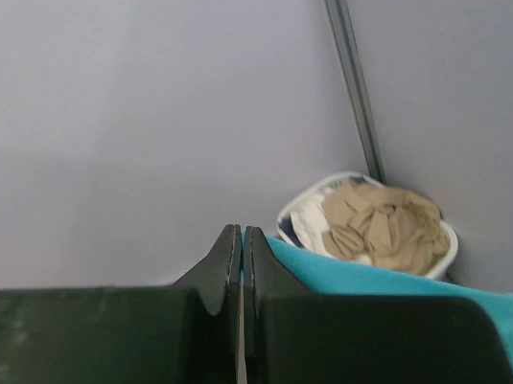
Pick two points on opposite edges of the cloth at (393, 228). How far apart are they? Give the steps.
Physical size ≈ 21.9 cm
Edges: (324, 215), (446, 238)
Size in the image = √((446 − 324)² + (238 − 215)²) = 124 px
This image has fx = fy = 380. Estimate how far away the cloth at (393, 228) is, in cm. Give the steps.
Distance from the camera = focal length × physical size ÷ size in the image = 380 × 21.9 ÷ 124 = 67.1 cm
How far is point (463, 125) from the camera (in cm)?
48.9
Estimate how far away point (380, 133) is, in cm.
79.6
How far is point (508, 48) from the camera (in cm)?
35.9
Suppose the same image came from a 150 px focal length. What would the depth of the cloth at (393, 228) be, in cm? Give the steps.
Distance from the camera = focal length × physical size ÷ size in the image = 150 × 21.9 ÷ 124 = 26.5 cm
